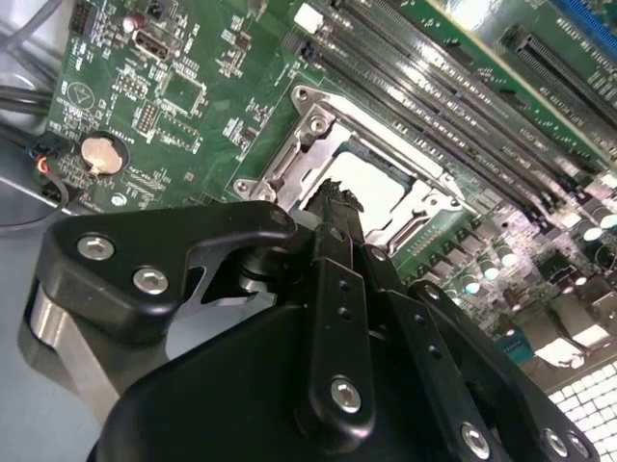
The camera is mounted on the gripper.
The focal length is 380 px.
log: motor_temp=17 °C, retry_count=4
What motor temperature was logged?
The logged motor temperature was 17 °C.
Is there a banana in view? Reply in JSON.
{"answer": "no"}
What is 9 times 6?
9 times 6 is 54.
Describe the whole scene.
A black robotic gripper with metal screws reaches over a green circuit board. Under its fingertips is a processor socket with a silver metal frame, and long dark memory slots run diagonally beside it. A round coin-cell battery and some cables are visible on the left.
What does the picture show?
It shows a black robotic gripper positioned over the processor socket of a green computer motherboard.
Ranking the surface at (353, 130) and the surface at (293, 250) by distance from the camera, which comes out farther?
surface at (353, 130)
